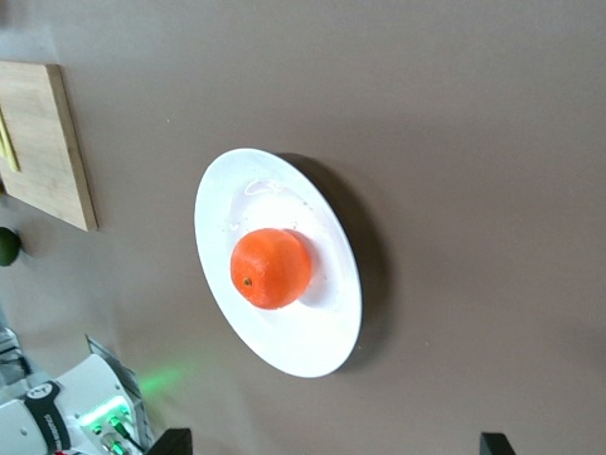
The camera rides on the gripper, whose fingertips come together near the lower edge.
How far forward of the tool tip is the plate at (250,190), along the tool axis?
approximately 12.4 in
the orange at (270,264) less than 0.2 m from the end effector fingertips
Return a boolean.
false
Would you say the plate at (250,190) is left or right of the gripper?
left
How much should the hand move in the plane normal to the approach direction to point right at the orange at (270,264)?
left 2.9 in / up 1.2 in
